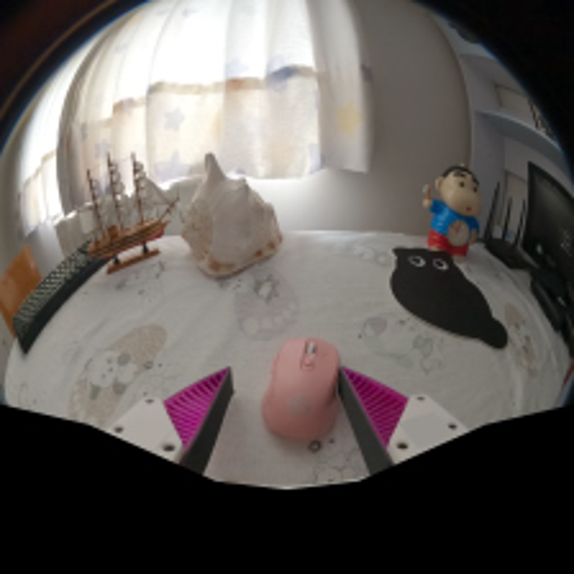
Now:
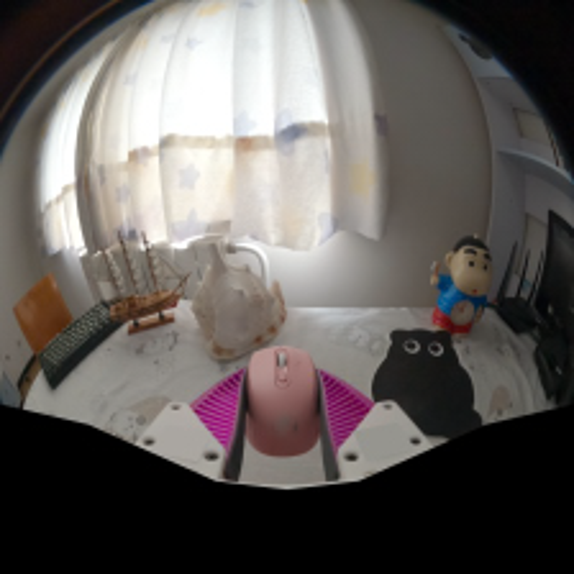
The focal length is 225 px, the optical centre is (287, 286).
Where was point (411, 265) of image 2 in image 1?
[396, 203]
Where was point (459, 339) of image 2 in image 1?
[459, 260]
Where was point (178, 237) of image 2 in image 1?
[160, 177]
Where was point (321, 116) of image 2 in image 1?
[311, 63]
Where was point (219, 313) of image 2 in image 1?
[217, 219]
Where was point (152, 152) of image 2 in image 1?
[137, 103]
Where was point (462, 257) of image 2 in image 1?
[452, 180]
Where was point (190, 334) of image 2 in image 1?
[179, 260]
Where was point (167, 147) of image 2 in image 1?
[155, 92]
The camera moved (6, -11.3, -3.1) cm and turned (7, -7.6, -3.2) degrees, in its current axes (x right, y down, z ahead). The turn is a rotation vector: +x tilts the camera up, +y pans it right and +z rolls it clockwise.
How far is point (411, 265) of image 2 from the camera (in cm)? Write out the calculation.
Same point in image 1: (396, 203)
Lens distortion: too large to triangulate
Estimated depth ≈ 68.6 cm
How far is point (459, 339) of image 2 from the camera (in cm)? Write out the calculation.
Same point in image 1: (459, 260)
Lens distortion: too large to triangulate
Estimated depth ≈ 38.9 cm
